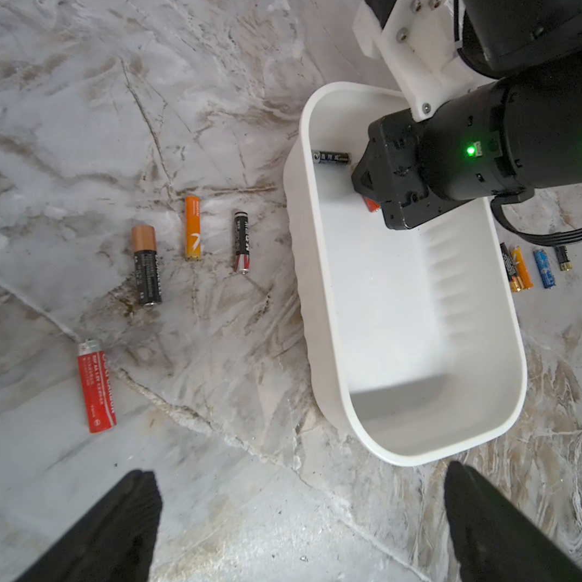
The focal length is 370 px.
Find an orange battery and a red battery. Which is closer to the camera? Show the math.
Orange battery: at (191, 200), depth: about 25.6 cm
Red battery: at (90, 353), depth: about 21.5 cm
Comparison: 21.5 < 25.6
Answer: red battery
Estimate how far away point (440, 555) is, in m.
0.285
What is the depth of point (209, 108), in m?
0.288
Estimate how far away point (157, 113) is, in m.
0.269
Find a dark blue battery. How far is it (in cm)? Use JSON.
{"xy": [541, 265], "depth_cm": 41.5}
